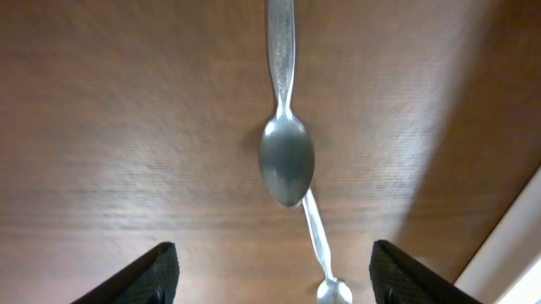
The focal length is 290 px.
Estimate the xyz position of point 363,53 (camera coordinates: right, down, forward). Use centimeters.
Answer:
(4.0, -4.2, 12.4)

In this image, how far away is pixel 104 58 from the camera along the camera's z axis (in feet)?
0.42

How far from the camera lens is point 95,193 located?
0.17 meters

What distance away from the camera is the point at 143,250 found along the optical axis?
20.3cm

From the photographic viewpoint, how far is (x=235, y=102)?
138mm

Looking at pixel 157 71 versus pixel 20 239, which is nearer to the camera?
pixel 157 71

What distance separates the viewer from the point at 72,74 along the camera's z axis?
0.432 feet

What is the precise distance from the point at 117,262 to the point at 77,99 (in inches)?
5.13

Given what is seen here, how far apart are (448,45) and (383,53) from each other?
2.7cm

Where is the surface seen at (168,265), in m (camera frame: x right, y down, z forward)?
(-0.031, 0.035, 0.088)

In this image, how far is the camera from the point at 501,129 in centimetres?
14.3

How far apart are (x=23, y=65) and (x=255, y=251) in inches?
6.44

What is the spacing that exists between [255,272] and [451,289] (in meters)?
0.17

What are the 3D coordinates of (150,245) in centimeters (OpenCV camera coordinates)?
(-8.3, 6.5, 20.0)

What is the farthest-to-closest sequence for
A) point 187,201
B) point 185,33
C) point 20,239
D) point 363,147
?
1. point 20,239
2. point 187,201
3. point 363,147
4. point 185,33

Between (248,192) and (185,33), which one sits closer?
(185,33)

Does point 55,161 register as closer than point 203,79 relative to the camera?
No

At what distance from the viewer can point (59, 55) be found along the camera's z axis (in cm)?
12.7

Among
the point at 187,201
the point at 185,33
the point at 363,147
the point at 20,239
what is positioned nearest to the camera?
the point at 185,33

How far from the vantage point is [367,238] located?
0.19 meters

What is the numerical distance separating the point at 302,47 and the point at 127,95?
0.08 meters

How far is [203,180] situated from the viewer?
166 millimetres

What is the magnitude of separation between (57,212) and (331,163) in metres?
0.17
